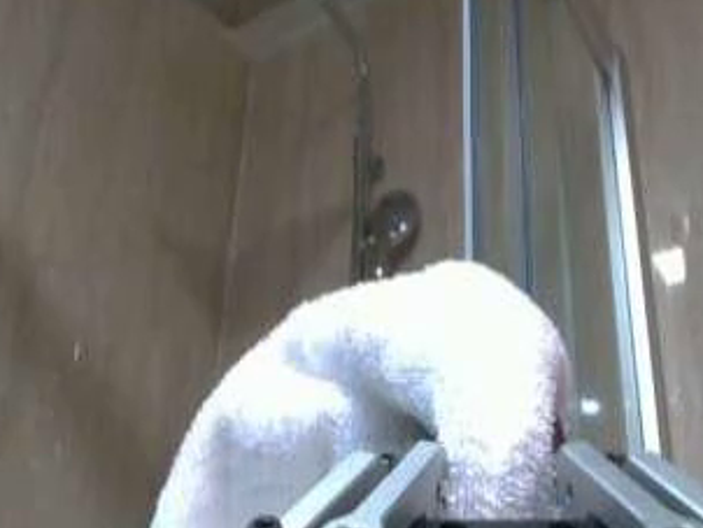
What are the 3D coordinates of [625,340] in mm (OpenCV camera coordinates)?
(379, 78, 1015)

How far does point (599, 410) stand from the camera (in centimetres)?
94.3

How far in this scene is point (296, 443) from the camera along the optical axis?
226mm

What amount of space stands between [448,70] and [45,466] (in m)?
0.826

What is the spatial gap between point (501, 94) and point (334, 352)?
65.6 cm

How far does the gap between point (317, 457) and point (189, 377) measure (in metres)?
1.302

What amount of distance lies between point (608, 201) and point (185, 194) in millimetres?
848

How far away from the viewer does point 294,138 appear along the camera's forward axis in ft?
5.279

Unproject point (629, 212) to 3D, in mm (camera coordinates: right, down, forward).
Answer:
(413, -58, 1080)

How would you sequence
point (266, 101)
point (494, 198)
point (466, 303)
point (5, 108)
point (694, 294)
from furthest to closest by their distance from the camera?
point (266, 101)
point (5, 108)
point (694, 294)
point (494, 198)
point (466, 303)

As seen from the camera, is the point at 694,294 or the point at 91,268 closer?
the point at 694,294

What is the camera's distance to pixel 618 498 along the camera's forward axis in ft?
0.477

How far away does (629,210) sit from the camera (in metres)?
1.082

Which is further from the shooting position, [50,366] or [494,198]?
[50,366]

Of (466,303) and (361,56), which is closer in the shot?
(466,303)

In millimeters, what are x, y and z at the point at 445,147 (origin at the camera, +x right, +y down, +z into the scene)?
(172, -160, 1344)

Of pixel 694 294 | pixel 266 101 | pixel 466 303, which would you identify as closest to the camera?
pixel 466 303

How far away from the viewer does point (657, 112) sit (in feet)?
3.707

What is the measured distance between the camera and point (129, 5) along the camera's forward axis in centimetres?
152.9

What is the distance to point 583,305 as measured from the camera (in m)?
0.979

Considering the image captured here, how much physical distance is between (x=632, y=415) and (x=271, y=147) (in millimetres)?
923

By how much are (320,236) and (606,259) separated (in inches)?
23.86

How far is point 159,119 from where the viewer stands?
153.7 cm
